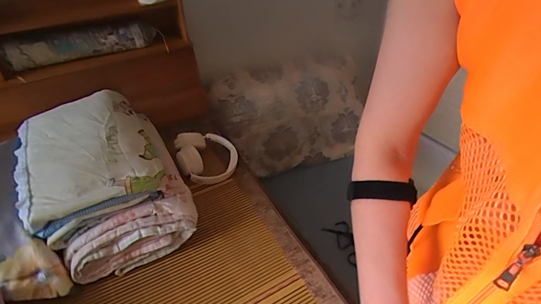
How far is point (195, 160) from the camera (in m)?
0.88
